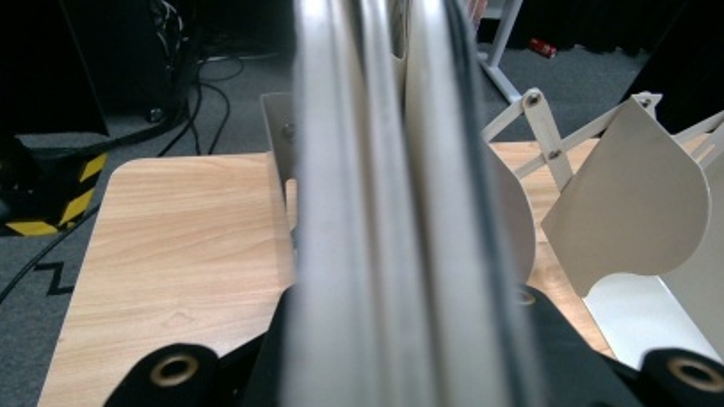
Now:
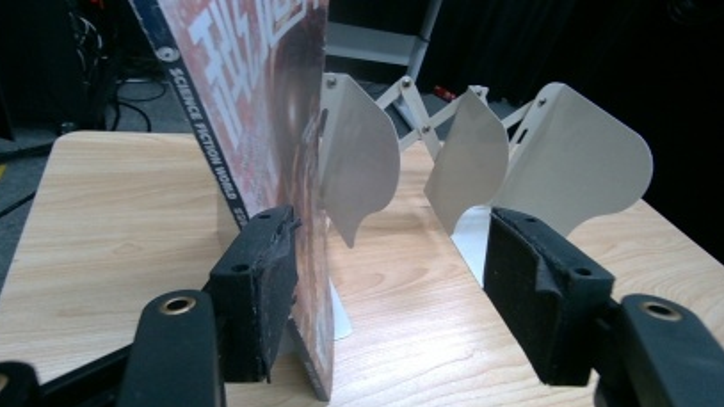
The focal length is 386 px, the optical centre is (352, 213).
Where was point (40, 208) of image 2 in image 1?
[90, 267]
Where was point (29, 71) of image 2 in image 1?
[119, 63]
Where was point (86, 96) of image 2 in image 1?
[169, 82]
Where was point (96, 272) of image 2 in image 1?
[143, 355]
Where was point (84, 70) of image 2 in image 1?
[166, 55]
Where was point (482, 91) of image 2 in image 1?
[649, 100]
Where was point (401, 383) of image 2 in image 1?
out of view
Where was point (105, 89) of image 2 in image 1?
[187, 72]
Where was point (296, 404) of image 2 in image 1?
out of view
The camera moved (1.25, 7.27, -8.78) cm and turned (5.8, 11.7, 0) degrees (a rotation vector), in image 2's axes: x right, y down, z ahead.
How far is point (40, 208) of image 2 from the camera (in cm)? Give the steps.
Match in image 1: (90, 267)
Lens distortion: small
Without the rotation = (90, 267) rotated by (-5.8, -11.7, 0) degrees = (-54, 322)
Parallax in y = 322 - 208 = 114 px
Pixels from centre = 322 - 213 = 109 px
Depth = (focal length × move down - pixels from centre × move ahead) / parallax = (386 × 7.27 - 109 × (-8.78)) / 114 = (2806.22 - (-957.02)) / 114 = 3763.24 / 114 = 33.0 cm
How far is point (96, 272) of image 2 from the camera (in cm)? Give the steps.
Match in image 1: (143, 355)
Lens distortion: small
Without the rotation = (143, 355) rotated by (-5.8, -11.7, 0) degrees = (12, 428)
Parallax in y = 428 - 272 = 156 px
Pixels from centre = 428 - 213 = 215 px
Depth = (focal length × move down - pixels from centre × move ahead) / parallax = (386 × 7.27 - 215 × (-8.78)) / 156 = (2806.22 - (-1887.7)) / 156 = 4693.92 / 156 = 30.1 cm
